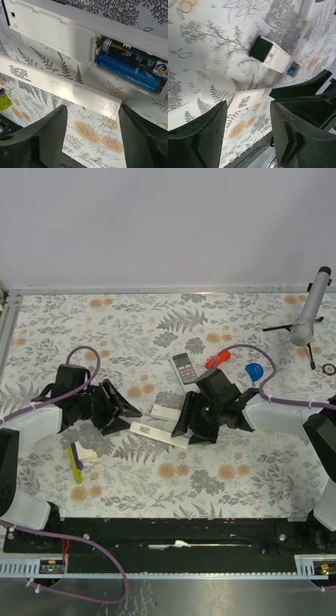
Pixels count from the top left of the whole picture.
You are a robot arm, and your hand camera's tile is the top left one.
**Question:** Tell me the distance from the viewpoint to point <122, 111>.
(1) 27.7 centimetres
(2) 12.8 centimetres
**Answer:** 2

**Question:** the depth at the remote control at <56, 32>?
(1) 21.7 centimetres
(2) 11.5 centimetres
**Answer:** 2

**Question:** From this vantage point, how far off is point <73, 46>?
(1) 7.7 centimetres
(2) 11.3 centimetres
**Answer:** 2

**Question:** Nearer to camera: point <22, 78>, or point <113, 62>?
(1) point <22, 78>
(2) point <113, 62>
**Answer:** 2

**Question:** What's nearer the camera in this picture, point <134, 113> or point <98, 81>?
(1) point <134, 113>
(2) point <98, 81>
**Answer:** 1

